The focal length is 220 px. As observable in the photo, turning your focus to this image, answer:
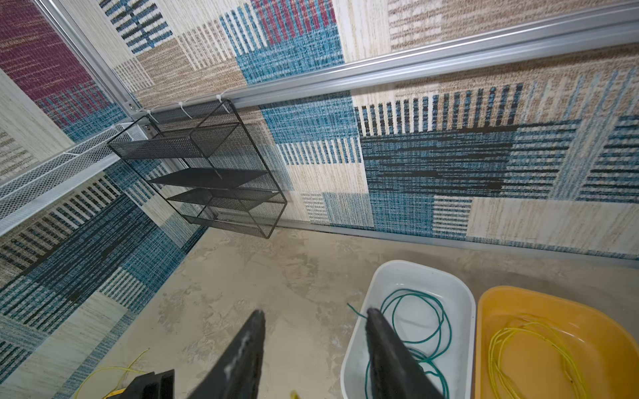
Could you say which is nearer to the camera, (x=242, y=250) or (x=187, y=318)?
(x=187, y=318)

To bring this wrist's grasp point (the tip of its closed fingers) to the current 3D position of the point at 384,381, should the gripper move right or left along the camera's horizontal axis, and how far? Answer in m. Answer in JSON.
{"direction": "right", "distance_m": 0.024}

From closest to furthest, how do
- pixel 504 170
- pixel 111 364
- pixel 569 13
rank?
pixel 569 13 → pixel 504 170 → pixel 111 364

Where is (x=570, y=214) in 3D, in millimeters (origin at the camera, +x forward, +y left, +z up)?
(402, -455, -30)

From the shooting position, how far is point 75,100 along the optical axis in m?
0.562

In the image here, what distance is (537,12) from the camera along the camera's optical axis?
10.38 inches

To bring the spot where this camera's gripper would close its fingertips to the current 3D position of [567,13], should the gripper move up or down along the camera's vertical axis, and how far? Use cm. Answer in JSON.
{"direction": "up", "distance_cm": 22.7}

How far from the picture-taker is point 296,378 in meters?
0.413

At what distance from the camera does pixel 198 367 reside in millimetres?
479

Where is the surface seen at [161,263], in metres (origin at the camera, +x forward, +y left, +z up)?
(0.754, 0.519, -0.210)

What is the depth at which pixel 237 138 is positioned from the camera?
0.599 meters

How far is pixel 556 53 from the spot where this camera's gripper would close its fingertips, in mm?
354

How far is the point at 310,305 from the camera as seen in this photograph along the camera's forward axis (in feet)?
1.649

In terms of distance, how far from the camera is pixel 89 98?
0.584 meters

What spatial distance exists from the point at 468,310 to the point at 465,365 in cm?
7.5

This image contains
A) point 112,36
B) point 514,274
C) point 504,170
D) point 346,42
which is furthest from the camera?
point 112,36

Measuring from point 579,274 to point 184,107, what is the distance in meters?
0.844

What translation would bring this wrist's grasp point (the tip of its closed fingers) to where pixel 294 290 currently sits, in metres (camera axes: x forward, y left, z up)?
(0.448, 0.052, -0.161)

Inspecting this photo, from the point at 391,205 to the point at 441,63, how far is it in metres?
0.317

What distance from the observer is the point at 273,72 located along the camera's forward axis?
0.435 metres

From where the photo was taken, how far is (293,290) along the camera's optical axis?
54.2cm

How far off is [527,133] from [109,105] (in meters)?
0.952

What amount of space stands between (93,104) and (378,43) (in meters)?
0.727

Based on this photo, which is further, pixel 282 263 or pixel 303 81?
pixel 282 263

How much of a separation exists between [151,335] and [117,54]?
25.96 inches

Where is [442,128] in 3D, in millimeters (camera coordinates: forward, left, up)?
(394, -221, 112)

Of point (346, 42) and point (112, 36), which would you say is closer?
point (346, 42)
